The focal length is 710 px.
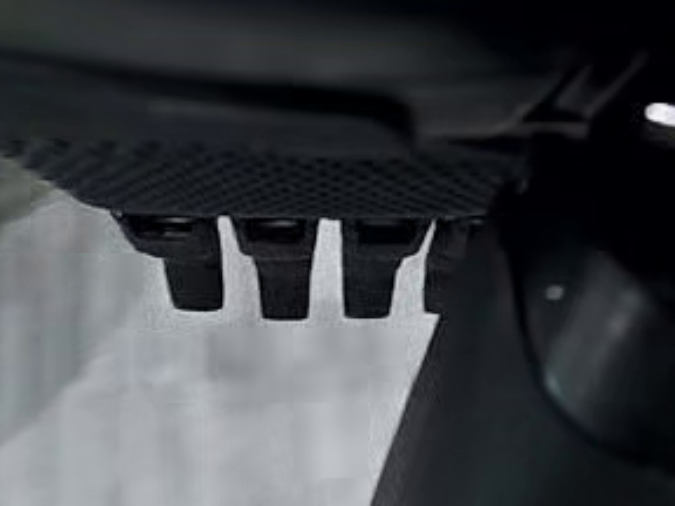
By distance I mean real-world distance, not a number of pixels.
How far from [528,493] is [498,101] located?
0.098ft

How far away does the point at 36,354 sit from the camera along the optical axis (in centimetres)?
71.5

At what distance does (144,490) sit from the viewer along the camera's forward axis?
629mm

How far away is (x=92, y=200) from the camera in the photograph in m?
0.091

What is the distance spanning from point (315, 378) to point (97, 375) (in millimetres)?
219

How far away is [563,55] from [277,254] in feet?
0.308

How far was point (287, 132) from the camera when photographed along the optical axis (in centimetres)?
6.3

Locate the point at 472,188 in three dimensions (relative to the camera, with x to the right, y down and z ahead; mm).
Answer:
(14, -6, 74)

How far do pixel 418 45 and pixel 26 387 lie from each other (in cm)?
73.3

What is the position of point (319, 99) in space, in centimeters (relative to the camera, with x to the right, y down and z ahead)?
(-0.1, -1.2, 5.9)

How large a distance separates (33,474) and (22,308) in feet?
0.597

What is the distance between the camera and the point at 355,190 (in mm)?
79

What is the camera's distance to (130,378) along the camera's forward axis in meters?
0.686

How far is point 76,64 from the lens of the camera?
0.188ft

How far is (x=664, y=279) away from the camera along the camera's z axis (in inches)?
1.86

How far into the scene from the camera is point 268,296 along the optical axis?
6.64 inches

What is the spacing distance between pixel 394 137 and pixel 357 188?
1.7cm

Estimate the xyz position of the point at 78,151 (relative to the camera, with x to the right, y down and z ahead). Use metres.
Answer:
(-0.027, -0.010, 0.078)
